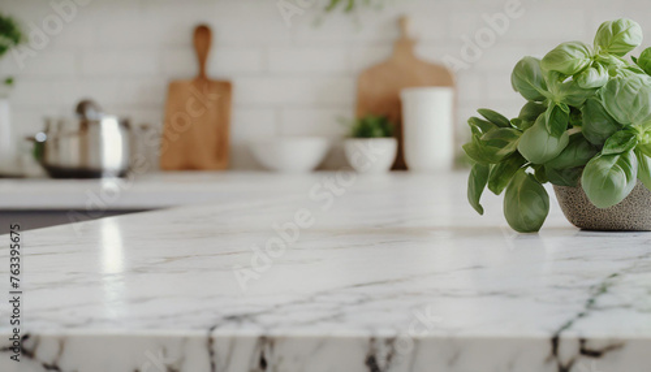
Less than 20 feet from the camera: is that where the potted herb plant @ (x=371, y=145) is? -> yes
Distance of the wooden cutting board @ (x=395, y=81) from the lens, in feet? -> 9.2
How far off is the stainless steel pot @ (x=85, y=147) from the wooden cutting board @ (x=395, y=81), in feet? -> 2.6
